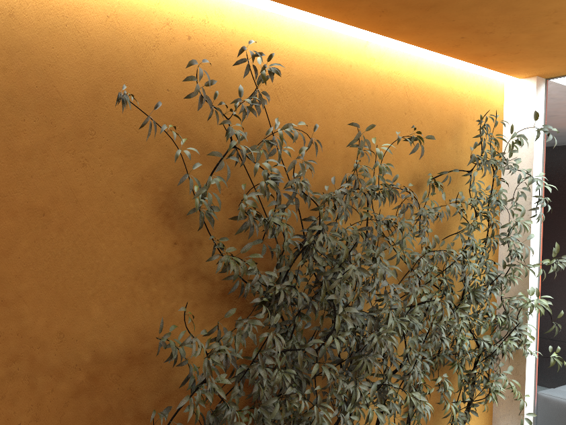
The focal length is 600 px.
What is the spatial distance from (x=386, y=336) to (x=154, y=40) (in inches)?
70.6

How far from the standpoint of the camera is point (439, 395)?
4.05 m

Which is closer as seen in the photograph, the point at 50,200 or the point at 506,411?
the point at 50,200

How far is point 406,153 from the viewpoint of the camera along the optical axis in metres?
3.84

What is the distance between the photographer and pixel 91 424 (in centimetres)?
260

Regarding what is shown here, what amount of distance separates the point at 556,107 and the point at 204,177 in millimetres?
3732

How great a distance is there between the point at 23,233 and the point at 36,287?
234 mm

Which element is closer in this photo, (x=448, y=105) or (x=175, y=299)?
(x=175, y=299)

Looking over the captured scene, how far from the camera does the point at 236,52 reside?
10.0 feet

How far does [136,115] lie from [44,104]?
41 cm

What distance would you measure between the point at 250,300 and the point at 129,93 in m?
1.20

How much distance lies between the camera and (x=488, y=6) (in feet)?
9.94

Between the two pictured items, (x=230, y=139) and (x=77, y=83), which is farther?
(x=230, y=139)

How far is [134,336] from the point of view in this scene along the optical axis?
2723mm

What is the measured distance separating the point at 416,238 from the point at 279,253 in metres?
1.30

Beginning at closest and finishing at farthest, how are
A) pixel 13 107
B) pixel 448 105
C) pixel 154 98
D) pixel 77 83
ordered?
pixel 13 107 → pixel 77 83 → pixel 154 98 → pixel 448 105

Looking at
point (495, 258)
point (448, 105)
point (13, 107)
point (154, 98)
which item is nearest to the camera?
point (13, 107)

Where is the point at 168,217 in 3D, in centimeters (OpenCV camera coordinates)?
(-55, 2, 283)

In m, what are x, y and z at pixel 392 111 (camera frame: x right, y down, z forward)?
(0.68, -0.63, 3.76)

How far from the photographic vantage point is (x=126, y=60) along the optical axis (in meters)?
2.70

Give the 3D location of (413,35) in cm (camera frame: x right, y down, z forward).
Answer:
(76, -103, 351)

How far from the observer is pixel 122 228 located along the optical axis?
269 centimetres

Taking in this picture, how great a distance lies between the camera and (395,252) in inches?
149
